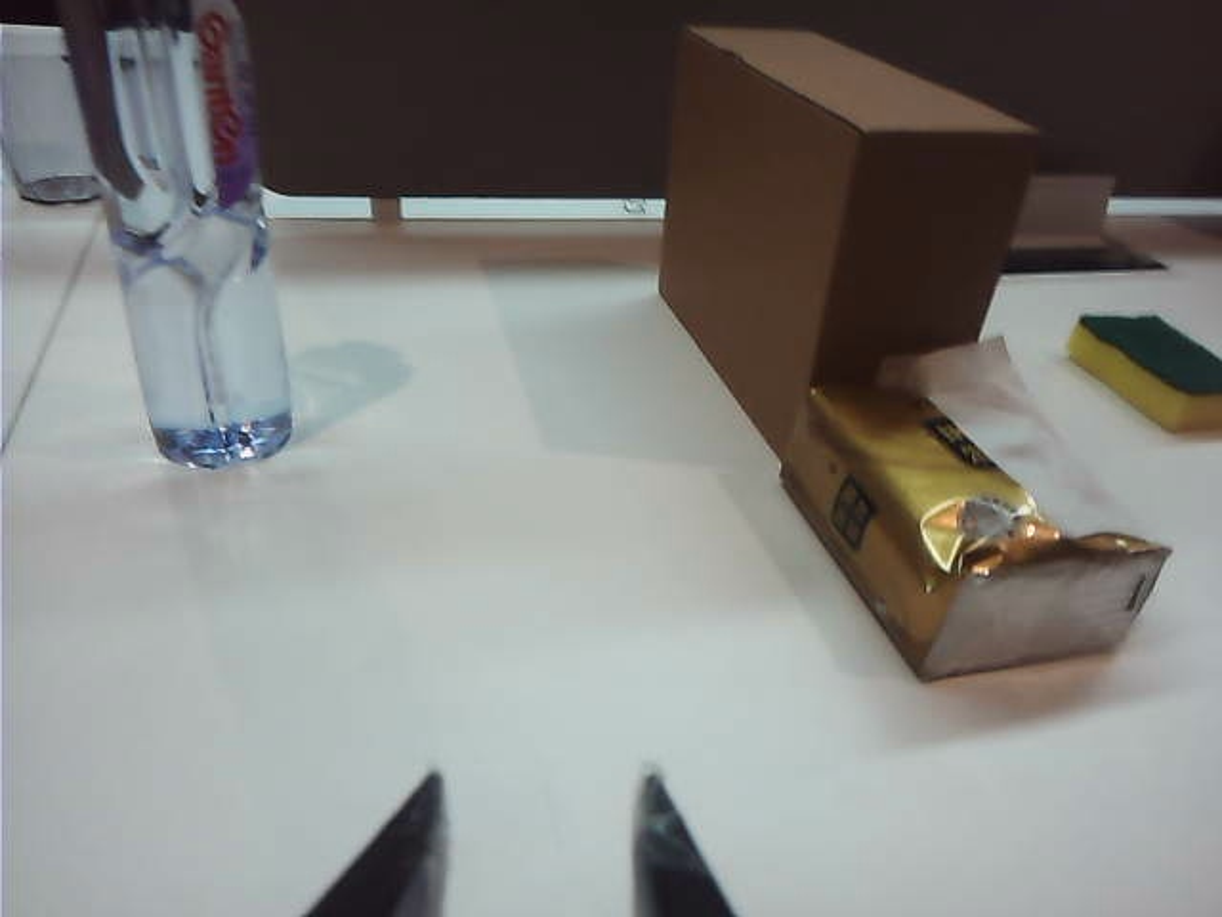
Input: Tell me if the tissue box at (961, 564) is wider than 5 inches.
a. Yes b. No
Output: b.
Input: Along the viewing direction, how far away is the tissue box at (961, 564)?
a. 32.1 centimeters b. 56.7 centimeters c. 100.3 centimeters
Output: a.
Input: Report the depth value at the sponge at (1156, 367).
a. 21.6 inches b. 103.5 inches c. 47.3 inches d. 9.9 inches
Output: a.
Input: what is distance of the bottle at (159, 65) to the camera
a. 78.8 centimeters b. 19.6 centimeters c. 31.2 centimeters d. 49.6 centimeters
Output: c.
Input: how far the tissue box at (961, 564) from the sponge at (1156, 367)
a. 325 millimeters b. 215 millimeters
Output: a.
